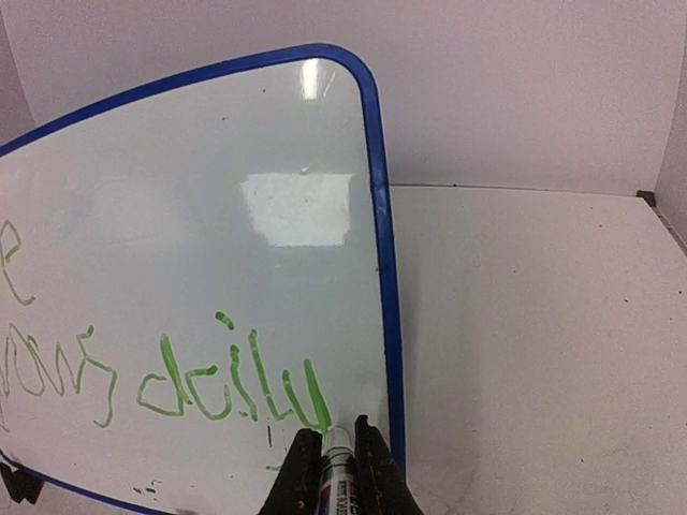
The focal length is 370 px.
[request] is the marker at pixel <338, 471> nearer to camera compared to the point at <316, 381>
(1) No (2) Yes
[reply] 2
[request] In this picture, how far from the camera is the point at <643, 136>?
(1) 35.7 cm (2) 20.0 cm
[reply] 1
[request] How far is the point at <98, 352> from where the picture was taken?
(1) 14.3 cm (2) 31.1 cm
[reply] 1
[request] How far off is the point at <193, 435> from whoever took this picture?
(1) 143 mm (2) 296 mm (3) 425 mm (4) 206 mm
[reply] 1
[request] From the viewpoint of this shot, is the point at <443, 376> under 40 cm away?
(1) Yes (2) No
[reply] 1
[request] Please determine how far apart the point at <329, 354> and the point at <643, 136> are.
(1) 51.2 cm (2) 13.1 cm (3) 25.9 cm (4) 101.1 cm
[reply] 1
